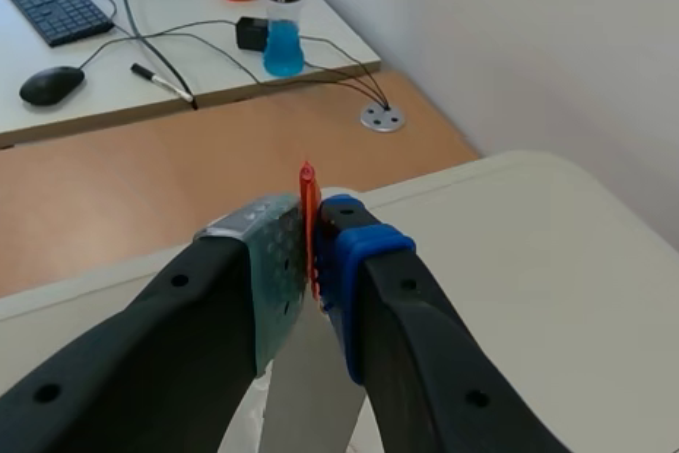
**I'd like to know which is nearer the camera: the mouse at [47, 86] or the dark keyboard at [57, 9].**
the mouse

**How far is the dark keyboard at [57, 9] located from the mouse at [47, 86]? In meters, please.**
0.268 meters

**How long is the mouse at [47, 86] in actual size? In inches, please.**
3.7 inches

